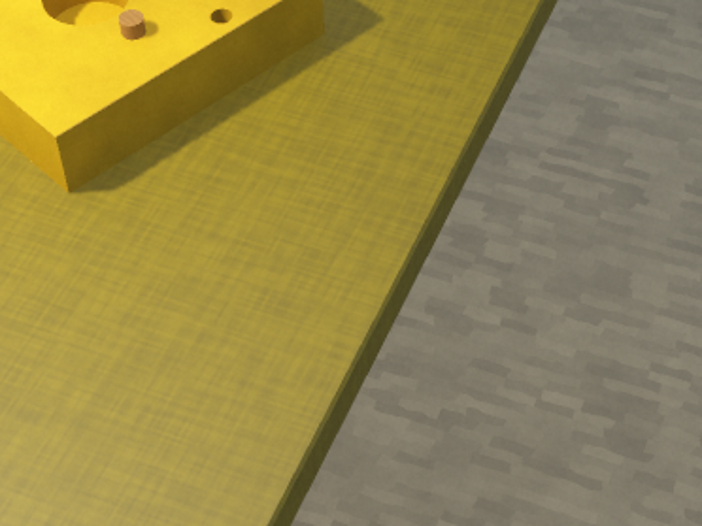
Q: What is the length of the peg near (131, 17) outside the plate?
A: About 1 centimetre.
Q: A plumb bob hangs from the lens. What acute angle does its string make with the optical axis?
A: About 41°.
